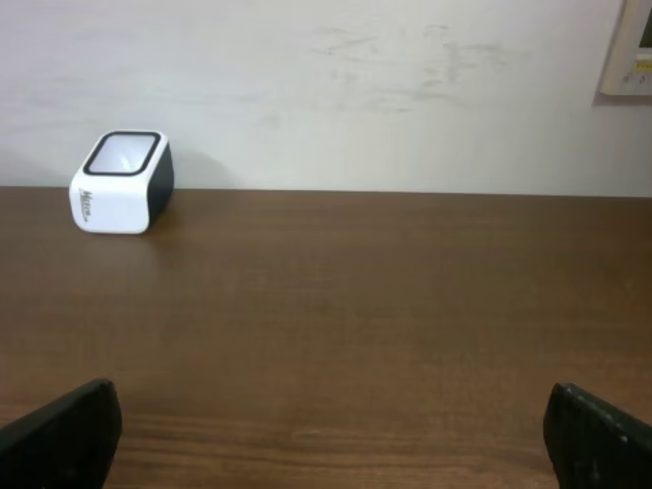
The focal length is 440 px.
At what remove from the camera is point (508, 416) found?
29.6 centimetres

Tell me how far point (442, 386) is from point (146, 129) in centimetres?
50.4

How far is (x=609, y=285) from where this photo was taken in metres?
0.432

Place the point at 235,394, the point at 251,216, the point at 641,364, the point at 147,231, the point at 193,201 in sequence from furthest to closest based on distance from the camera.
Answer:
the point at 193,201
the point at 251,216
the point at 147,231
the point at 641,364
the point at 235,394

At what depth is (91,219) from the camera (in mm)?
504

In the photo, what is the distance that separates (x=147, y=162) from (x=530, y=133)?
0.492 m

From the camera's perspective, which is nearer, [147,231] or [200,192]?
[147,231]

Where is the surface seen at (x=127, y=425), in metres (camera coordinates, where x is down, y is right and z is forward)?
(0.119, -0.130, 0.288)

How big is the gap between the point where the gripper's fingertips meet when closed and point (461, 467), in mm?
212

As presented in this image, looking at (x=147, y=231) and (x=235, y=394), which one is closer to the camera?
(x=235, y=394)

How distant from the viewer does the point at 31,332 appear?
0.366 metres

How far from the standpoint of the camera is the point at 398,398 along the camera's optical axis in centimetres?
30.9

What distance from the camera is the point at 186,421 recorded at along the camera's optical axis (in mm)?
292

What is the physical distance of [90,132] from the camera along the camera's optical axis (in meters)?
0.604

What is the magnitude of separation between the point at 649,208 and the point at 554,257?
0.236 m

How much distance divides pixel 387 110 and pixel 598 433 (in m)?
0.544

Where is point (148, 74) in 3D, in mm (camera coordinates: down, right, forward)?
(-218, -227, 563)

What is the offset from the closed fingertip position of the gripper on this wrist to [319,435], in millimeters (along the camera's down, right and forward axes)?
(88, -5, 188)

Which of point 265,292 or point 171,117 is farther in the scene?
point 171,117

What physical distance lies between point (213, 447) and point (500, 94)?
521mm

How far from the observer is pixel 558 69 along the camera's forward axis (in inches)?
21.41

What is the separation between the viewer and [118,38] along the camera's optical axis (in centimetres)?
54.2

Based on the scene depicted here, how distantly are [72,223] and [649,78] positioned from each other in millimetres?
732

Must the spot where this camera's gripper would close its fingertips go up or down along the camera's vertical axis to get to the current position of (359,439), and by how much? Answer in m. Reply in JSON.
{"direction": "down", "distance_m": 0.090}

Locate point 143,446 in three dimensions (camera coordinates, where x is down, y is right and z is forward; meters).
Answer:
(0.126, -0.114, 0.275)

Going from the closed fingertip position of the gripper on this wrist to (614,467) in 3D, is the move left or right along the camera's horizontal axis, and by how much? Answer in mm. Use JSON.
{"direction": "right", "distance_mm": 47}

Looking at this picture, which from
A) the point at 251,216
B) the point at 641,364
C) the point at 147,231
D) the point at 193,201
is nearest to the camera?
the point at 641,364
